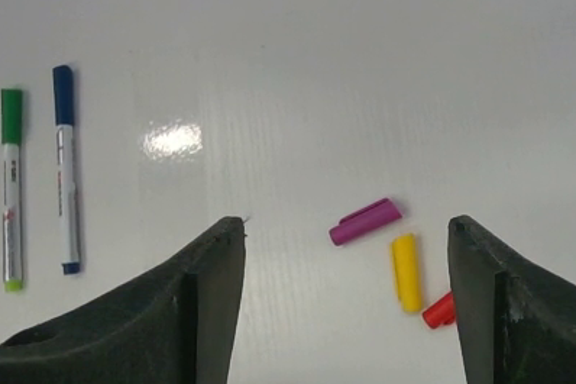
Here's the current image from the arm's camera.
Starting a slow downward pan at the top of the picture, which would a viewer see before the other: the green cap at pixel column 10, row 94 or the green-ended pen at pixel column 13, row 277?
the green cap
If the items were numbered upward starting from the bottom of the picture, which of the green cap at pixel column 10, row 94 or the green-ended pen at pixel column 13, row 277 gets the smaller number?
the green-ended pen
To tap the green cap at pixel column 10, row 94 on the edge nearest to the gripper, which edge should the gripper aim for, right or left as seen by the camera?
right
